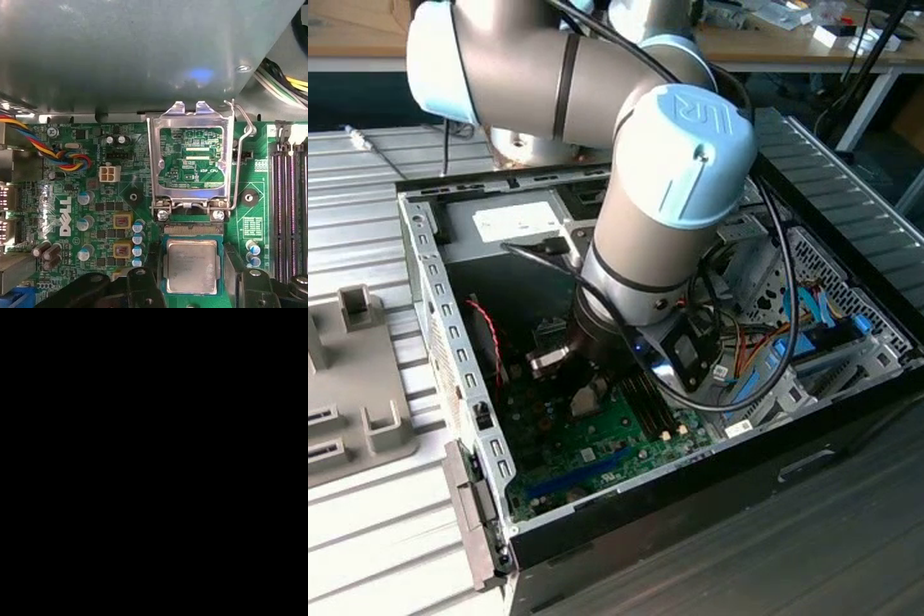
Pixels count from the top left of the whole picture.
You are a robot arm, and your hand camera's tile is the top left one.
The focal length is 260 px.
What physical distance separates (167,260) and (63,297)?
75 mm

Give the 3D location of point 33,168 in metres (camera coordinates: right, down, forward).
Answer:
(-0.079, 0.010, 0.171)

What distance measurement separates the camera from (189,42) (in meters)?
0.079

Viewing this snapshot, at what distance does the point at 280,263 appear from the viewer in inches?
5.92

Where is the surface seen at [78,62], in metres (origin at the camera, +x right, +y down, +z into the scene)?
(-0.028, -0.034, 0.098)

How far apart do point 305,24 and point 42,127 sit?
19.6cm

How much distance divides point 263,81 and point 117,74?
94 millimetres

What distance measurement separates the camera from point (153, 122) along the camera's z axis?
0.467ft

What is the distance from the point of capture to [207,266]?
15.1 centimetres

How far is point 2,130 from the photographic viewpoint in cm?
15.2

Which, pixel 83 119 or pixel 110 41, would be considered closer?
pixel 110 41

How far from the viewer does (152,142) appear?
0.146 metres

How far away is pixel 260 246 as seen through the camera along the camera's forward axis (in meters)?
0.156

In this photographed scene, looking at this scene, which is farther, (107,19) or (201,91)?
(201,91)

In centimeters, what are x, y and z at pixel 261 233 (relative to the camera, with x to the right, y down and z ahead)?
(6.9, 5.1, 15.7)

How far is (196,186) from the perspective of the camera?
163 millimetres

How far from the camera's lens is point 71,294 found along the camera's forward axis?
94mm

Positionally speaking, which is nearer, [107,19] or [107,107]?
[107,19]

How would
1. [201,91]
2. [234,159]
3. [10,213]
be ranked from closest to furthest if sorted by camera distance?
[201,91] < [234,159] < [10,213]

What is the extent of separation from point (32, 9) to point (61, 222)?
0.455ft

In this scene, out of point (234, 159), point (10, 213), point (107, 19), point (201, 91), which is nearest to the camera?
point (107, 19)

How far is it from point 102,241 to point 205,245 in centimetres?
6.7

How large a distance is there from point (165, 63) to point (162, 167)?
2.91 inches
